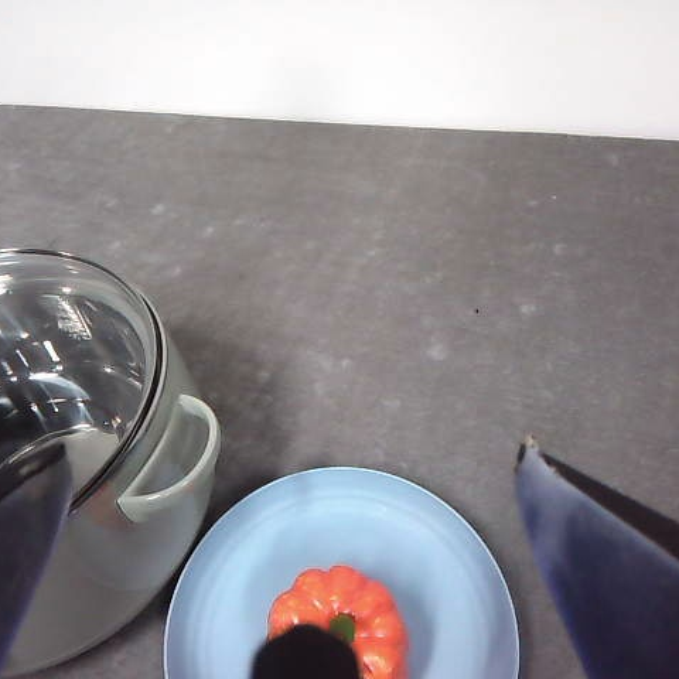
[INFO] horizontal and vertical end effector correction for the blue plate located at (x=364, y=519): Right 4.6 cm / down 19.3 cm.
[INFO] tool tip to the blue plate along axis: 23.4 cm.
